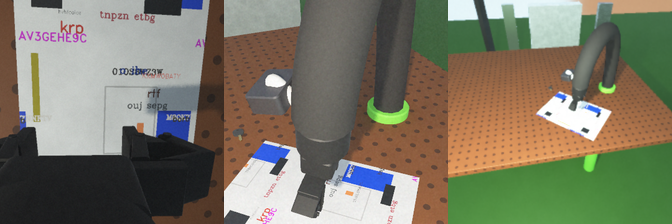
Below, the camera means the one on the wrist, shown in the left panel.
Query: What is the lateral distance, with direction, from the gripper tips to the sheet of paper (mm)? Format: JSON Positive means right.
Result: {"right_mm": 25}
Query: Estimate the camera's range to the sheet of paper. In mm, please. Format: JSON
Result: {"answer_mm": 214}
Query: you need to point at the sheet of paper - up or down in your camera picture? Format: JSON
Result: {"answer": "up"}
